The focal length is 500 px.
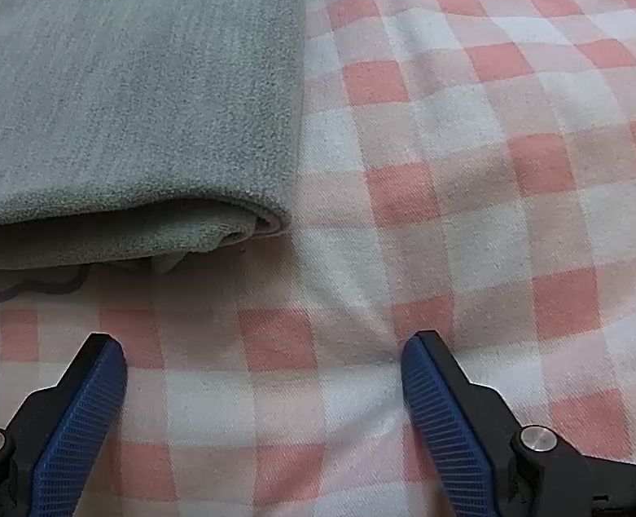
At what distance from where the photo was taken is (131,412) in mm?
112

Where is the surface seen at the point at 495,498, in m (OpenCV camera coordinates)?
(0.029, 0.039, 0.070)

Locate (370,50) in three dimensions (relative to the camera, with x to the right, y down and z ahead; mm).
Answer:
(16, -61, 140)

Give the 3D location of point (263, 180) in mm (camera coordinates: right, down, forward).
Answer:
(-10, -15, 95)

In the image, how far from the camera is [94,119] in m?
0.106

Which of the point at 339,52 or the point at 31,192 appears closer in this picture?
the point at 31,192

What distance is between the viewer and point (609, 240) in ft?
0.352

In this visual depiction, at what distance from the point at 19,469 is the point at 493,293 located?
0.101 m

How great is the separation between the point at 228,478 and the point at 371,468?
0.032 meters

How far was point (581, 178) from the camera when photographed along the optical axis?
0.370 feet

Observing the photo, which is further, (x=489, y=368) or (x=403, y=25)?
(x=403, y=25)

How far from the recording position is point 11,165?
0.105m

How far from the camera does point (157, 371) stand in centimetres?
11.5

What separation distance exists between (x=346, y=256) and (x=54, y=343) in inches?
3.18

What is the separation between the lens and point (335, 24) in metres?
0.147

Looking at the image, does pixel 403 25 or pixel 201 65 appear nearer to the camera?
pixel 201 65

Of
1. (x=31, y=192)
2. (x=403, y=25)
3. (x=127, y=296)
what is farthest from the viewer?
(x=403, y=25)

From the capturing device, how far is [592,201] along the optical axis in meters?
0.111

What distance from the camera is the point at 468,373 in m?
0.106

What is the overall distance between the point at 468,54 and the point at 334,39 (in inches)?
1.64

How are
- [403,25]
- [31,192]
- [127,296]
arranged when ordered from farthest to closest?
[403,25], [127,296], [31,192]

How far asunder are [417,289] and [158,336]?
0.063 metres

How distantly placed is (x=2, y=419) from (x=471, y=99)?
6.17 inches
